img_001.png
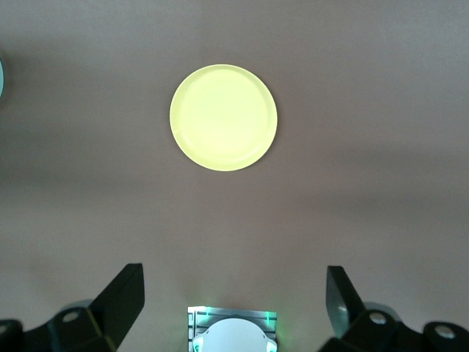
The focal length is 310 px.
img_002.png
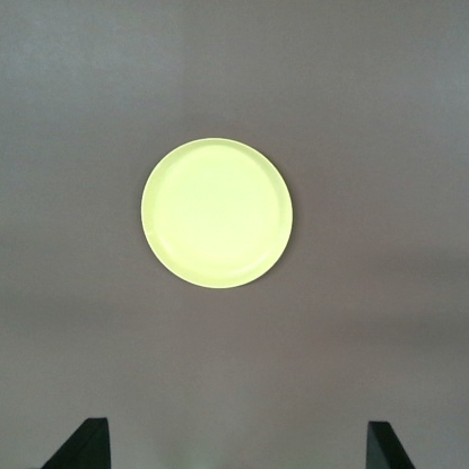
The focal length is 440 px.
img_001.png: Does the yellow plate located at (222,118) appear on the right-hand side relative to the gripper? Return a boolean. False
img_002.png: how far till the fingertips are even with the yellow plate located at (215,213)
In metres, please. 0.399 m.
